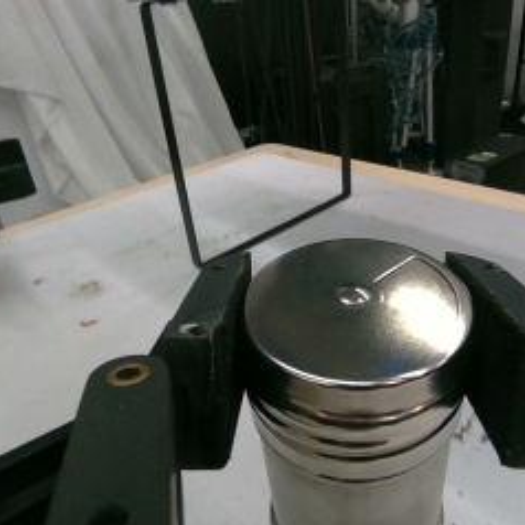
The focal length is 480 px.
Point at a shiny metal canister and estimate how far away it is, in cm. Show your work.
Pixel: (358, 305)
Endpoints: (248, 384), (459, 384)
Span in pixels = 459 - 248 = 211 px
Physical span: about 3.4 cm
Depth = focal length * physical span / span in pixels = 480 * 3.4 / 211 = 7.7 cm
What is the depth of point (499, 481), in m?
0.212
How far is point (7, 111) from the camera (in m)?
1.563
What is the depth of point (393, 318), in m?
0.080
